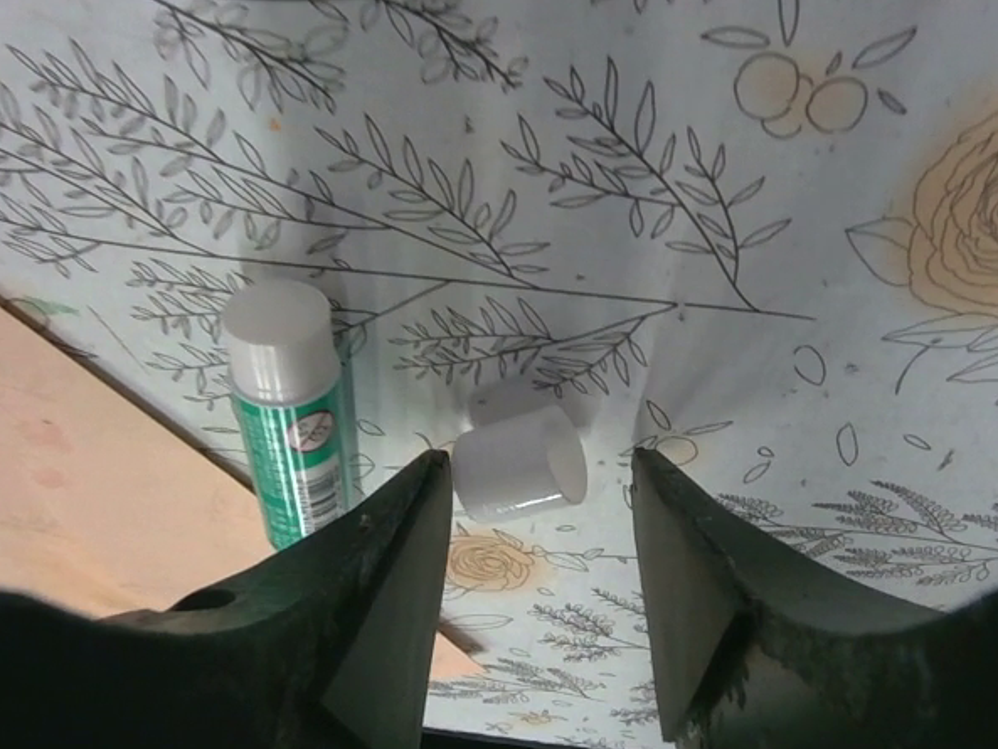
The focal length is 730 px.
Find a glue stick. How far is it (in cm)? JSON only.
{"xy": [286, 371], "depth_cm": 12.1}
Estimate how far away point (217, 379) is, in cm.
14.9
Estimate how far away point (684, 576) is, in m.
0.09
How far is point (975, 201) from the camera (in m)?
0.11
